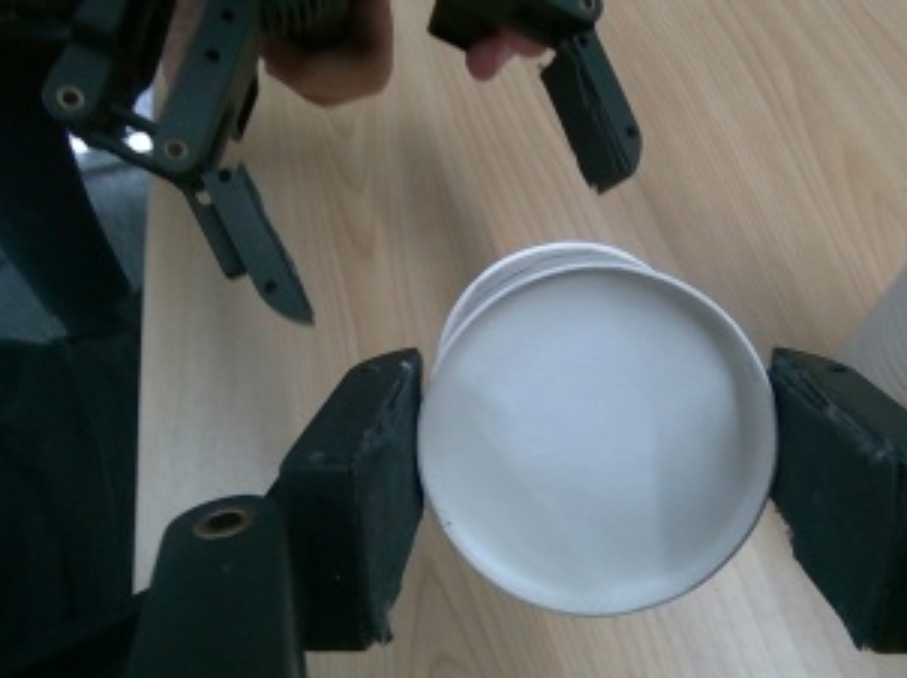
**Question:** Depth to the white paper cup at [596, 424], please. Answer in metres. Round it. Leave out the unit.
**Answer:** 0.09

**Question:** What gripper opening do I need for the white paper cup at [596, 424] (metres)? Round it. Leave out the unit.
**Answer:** 0.05

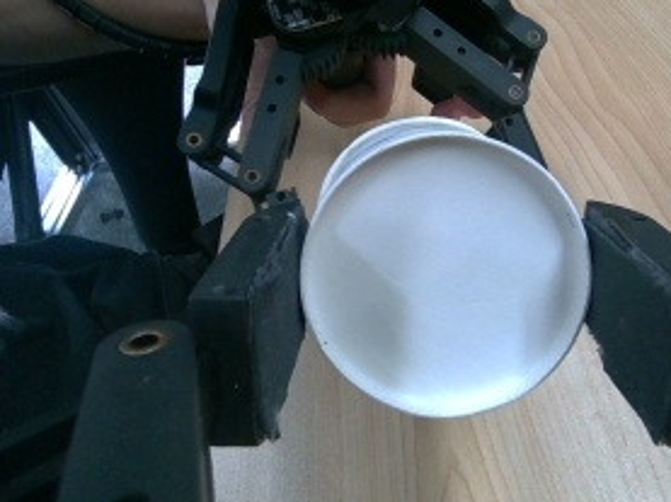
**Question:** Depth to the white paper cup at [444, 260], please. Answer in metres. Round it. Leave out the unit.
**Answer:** 0.09

